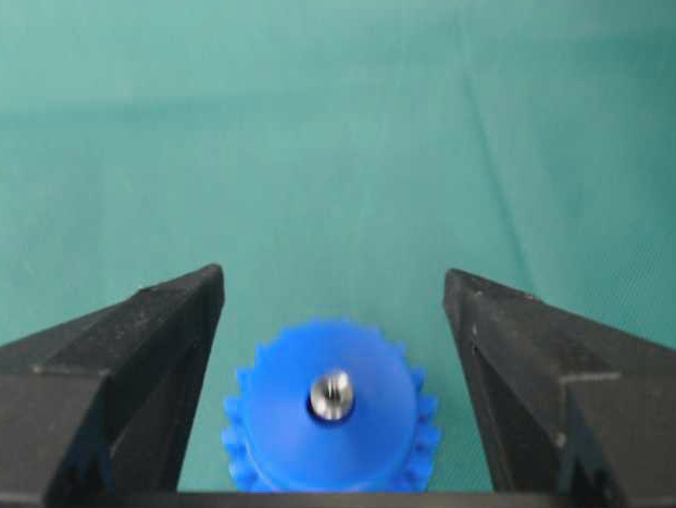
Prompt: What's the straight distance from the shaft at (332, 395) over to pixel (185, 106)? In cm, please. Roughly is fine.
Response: 16

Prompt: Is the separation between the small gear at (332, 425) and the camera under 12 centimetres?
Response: Nope

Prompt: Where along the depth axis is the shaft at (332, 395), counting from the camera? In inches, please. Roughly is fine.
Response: 8

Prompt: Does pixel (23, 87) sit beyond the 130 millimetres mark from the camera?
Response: Yep

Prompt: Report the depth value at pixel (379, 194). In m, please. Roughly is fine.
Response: 0.28

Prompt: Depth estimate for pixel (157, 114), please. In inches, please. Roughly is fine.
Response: 12

